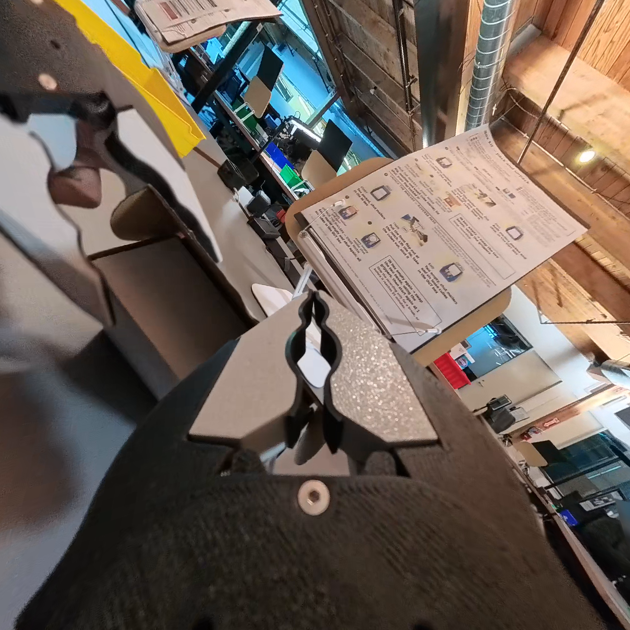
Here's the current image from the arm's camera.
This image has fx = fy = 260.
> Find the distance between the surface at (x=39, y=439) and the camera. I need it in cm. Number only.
15.3
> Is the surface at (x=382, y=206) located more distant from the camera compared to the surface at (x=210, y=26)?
no
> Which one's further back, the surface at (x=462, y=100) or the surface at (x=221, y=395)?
surface at (x=462, y=100)
